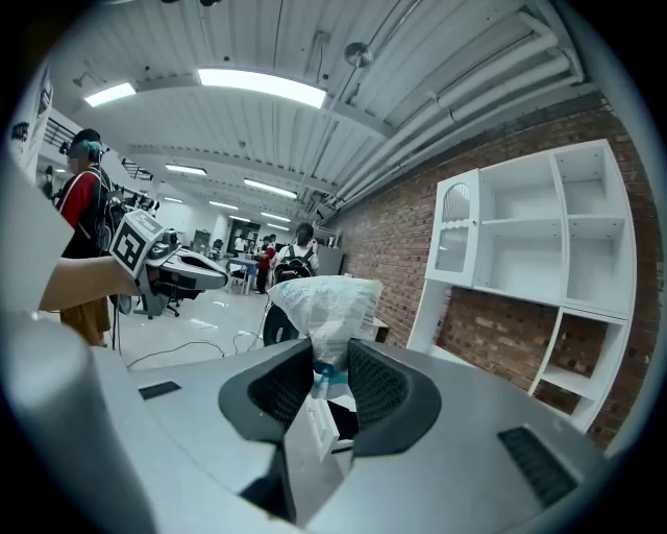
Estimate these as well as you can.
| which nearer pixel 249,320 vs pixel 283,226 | Pixel 249,320. |
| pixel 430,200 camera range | 129 centimeters. |
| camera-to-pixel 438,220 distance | 86 centimeters. |
